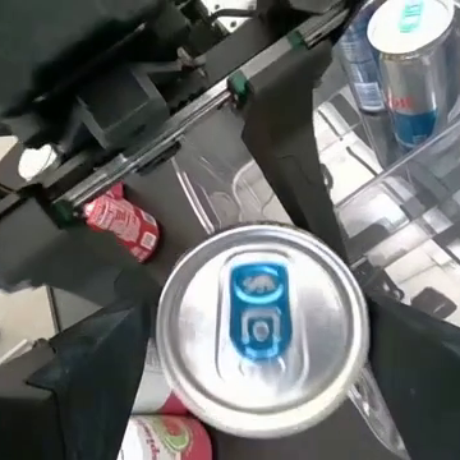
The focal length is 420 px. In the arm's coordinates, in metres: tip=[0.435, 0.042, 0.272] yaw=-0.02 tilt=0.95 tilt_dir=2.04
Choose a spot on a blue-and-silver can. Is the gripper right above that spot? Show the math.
Blue-and-silver can: at (408, 64)
Spot straight below the gripper: (256, 303)
Gap right in the picture: about 0.045 m
Gap up in the picture: about 0.194 m
Picture right, in the arm's axes = (cos(yaw), sin(yaw)) = (cos(-0.02), sin(-0.02)) = (1.000, -0.020)
Picture up, in the arm's axes = (-sin(yaw), cos(yaw)) = (0.020, 1.000)
Move = gap right * picture right + gap up * picture up = 0.045 * (1.000, -0.020) + 0.194 * (0.020, 1.000) = (0.049, 0.193) m
Goal = tip + move = (0.435, 0.042) + (0.049, 0.193) = (0.484, 0.235) m
Length of the move = sqrt(0.049^2 + 0.193^2) = 0.199 m
Lined up (within 0.02 m)? 0.199 >= 0.02, so no
